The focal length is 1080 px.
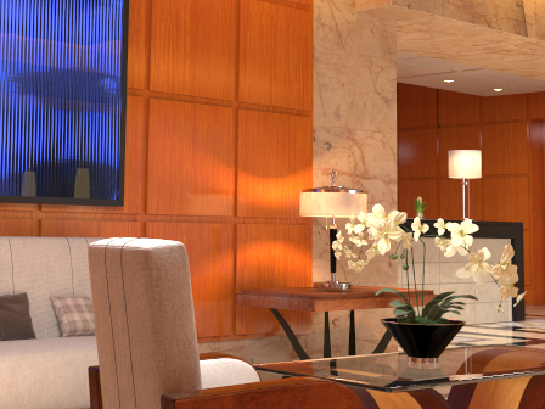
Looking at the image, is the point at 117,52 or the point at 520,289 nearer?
the point at 117,52

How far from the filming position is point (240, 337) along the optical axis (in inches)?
297

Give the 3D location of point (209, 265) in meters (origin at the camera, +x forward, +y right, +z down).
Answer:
(7.31, -0.42, 0.41)

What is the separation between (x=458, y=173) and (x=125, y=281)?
10.0 m

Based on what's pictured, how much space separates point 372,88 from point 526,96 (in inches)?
311

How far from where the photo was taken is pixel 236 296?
23.8ft

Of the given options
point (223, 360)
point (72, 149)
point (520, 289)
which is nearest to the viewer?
point (223, 360)

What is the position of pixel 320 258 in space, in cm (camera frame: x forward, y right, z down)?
(817, 36, 40)

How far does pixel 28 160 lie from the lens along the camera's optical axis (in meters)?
6.23

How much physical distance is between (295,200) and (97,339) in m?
4.72

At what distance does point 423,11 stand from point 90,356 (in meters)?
4.25

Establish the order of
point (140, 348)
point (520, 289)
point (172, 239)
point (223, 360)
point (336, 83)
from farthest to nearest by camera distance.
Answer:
1. point (520, 289)
2. point (336, 83)
3. point (172, 239)
4. point (223, 360)
5. point (140, 348)

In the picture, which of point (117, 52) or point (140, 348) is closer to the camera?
point (140, 348)

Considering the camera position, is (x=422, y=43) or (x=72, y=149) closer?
(x=72, y=149)

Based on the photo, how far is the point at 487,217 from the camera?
1642 cm

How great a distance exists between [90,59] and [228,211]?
1.52 metres

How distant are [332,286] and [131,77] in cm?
190

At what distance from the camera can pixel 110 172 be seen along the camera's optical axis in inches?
262

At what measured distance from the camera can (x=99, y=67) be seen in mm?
6594

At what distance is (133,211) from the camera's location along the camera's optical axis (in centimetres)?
685

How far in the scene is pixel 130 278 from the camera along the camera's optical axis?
293 centimetres

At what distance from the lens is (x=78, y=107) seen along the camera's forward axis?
6.48 metres

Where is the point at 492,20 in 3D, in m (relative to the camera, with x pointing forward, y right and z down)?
(9.23, 1.88, -1.58)
